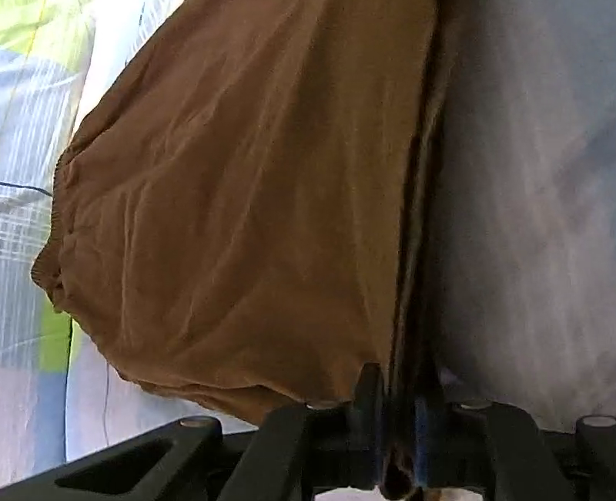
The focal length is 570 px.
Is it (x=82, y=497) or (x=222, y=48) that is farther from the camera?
(x=222, y=48)

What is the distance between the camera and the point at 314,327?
18.4 cm

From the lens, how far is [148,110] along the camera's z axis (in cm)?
33.2

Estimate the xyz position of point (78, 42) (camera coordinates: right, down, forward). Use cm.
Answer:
(-29.7, -25.4, 64.8)

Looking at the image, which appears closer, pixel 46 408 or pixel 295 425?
pixel 295 425

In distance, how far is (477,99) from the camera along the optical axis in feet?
0.467

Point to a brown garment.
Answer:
(277, 129)

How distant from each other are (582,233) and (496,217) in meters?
0.024

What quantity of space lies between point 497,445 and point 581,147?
7.1 cm

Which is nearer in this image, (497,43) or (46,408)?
(497,43)

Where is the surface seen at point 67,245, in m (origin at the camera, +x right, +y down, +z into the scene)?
(-0.174, -0.003, 0.387)

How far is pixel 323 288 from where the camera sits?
0.182m

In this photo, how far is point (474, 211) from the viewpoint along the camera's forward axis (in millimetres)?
138

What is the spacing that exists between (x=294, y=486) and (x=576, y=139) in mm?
95

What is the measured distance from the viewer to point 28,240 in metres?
0.515

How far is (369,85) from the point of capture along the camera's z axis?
15.9cm

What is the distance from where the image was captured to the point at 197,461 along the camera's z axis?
3.36 inches
